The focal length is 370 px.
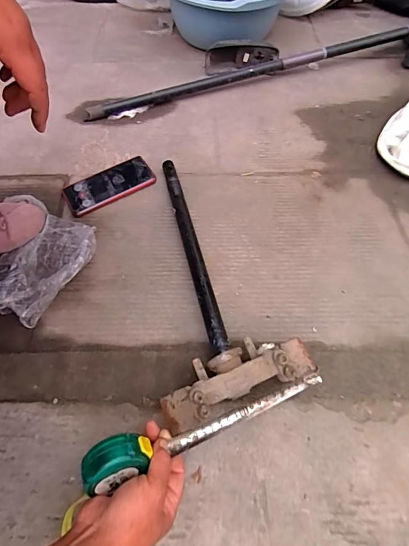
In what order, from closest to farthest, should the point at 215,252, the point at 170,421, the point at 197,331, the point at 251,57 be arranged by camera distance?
1. the point at 170,421
2. the point at 197,331
3. the point at 215,252
4. the point at 251,57

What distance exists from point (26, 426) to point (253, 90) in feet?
2.499

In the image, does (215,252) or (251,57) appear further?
(251,57)

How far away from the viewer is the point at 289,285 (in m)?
0.584

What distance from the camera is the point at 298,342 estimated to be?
0.473m

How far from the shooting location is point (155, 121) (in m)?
0.747

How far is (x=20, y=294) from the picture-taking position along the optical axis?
21.18 inches

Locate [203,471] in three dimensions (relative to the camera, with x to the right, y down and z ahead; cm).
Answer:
(-0.3, 22.1, 47.2)

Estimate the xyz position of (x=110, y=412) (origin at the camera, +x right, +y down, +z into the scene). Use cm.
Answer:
(-12.0, 16.7, 49.3)

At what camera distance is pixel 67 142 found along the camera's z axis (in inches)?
27.91

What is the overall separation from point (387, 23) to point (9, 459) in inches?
50.92

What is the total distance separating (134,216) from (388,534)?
52.1cm

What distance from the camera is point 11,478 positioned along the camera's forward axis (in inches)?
18.14

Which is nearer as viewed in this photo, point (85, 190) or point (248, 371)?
point (248, 371)

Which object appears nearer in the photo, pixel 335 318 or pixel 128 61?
pixel 335 318

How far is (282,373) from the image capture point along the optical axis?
1.491 feet

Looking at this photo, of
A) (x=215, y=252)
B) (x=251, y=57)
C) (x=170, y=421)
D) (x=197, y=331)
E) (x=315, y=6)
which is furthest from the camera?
(x=315, y=6)

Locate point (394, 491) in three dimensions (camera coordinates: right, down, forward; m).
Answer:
(0.210, 0.236, 0.471)

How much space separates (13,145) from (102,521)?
0.656m

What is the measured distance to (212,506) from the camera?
1.500 ft

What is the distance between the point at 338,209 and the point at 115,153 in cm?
43.5

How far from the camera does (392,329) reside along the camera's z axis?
559 mm

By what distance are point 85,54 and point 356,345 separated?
0.906 metres
